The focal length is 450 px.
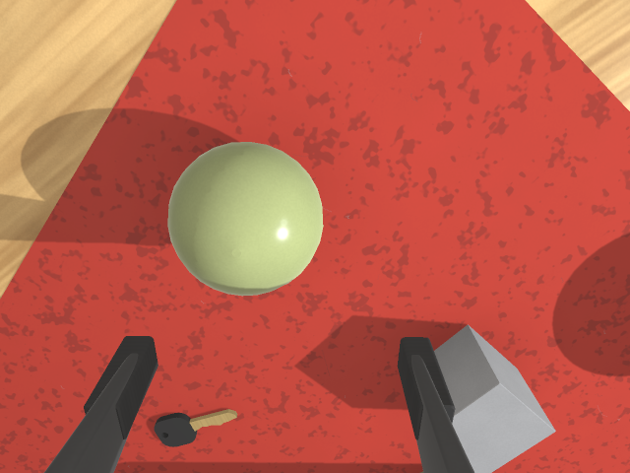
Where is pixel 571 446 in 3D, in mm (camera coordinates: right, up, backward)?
(149, -122, -261)

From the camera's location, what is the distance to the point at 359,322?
223mm

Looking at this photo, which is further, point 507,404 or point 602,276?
point 602,276

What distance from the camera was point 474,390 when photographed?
0.636 ft

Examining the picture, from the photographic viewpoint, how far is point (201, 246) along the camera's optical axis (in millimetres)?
144

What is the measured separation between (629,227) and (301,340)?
16.1cm

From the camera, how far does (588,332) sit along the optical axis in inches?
8.95

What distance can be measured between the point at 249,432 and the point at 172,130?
16.9 centimetres

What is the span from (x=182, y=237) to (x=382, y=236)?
9.3 centimetres

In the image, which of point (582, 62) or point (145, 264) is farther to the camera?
point (145, 264)

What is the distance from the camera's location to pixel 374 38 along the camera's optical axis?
16.9 centimetres

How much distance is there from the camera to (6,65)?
17.2cm

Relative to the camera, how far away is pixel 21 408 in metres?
0.24

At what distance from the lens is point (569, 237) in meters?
0.20

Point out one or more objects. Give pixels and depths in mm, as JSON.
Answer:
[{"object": "key", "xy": [187, 427], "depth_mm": 246}, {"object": "cube", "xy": [489, 402], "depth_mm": 191}, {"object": "ball", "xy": [245, 218], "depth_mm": 140}]

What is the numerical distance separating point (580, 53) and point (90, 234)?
21.6cm

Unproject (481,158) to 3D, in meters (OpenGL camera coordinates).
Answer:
(0.070, 0.033, -0.189)

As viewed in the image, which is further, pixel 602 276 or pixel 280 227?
pixel 602 276
